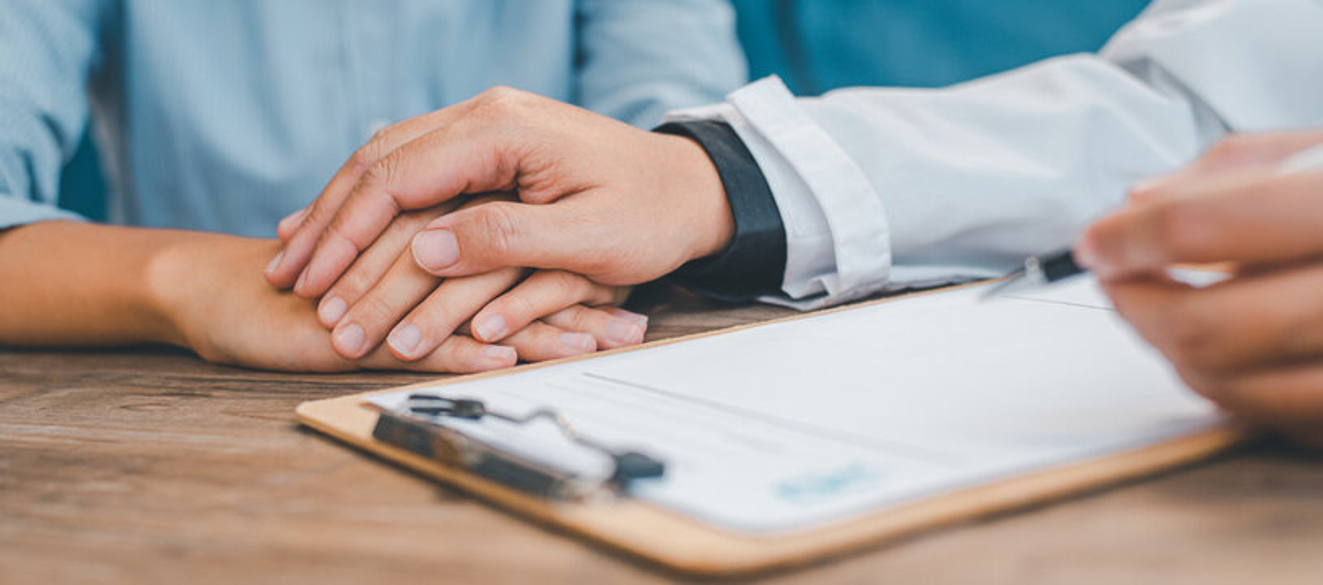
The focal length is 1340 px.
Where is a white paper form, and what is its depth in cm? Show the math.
Pixel: (860, 402)
Endpoints: (379, 402), (1205, 402)
Span in the image = 1205 - 379 = 826 px
Physical span: about 28.9 cm
Depth = focal length * physical span / span in the image = 1340 * 28.9 / 826 = 46.9 cm
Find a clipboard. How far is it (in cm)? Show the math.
Pixel: (753, 548)
Endpoints: (298, 411), (1234, 444)
Span in the image = sqrt((1234 - 298)^2 + (444 - 411)^2) = 937 px
Physical span: about 26.8 cm
Depth = focal length * physical span / span in the image = 1340 * 26.8 / 937 = 38.3 cm
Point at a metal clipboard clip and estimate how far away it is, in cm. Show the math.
Pixel: (499, 462)
Endpoints: (379, 420), (659, 475)
Span in the image = sqrt((659 - 379)^2 + (475 - 420)^2) = 285 px
Physical span: about 9.1 cm
Depth = focal length * physical span / span in the image = 1340 * 9.1 / 285 = 42.8 cm
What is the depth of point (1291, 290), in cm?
39.9
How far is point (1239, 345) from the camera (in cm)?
40.6
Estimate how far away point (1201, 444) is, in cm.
41.9
